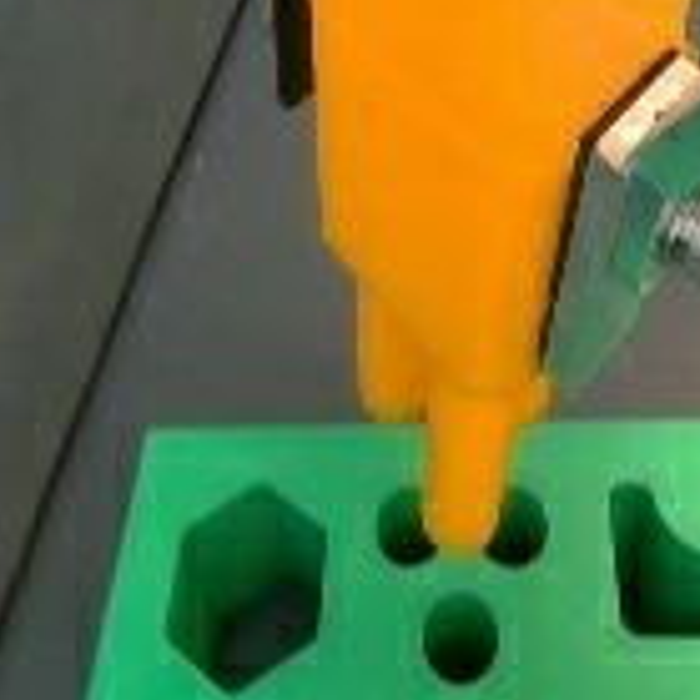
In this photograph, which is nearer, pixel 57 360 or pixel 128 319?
pixel 57 360

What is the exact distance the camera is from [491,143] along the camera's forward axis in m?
0.121

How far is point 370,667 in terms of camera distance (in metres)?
0.227

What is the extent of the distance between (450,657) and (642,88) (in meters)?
0.166

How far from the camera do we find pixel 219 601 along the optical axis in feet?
0.933

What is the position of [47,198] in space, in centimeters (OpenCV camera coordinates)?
(-13.8, -5.2, 36.5)

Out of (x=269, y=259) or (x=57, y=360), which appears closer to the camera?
(x=57, y=360)

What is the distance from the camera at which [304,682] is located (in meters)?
0.228

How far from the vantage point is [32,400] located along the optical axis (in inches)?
13.24

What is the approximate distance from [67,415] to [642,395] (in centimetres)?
24.2

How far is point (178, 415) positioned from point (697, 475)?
0.211 meters

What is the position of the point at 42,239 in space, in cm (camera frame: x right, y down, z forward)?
(-13.7, -3.7, 35.9)

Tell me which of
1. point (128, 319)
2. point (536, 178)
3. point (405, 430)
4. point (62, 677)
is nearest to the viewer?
point (536, 178)

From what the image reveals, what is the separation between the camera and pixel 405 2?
0.424 feet

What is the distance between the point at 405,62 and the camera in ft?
0.418

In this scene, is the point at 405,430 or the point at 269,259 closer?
the point at 405,430

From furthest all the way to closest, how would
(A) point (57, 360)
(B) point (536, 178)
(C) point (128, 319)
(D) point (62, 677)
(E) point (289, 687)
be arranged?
(C) point (128, 319) → (A) point (57, 360) → (D) point (62, 677) → (E) point (289, 687) → (B) point (536, 178)

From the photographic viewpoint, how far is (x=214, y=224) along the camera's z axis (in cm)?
40.3

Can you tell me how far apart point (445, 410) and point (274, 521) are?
12.3 cm

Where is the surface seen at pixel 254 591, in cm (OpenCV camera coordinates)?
(-3.5, 6.7, 29.3)

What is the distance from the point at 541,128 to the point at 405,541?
166 millimetres

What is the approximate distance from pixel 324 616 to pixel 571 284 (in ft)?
0.448

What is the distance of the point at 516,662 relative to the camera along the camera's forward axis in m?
0.222
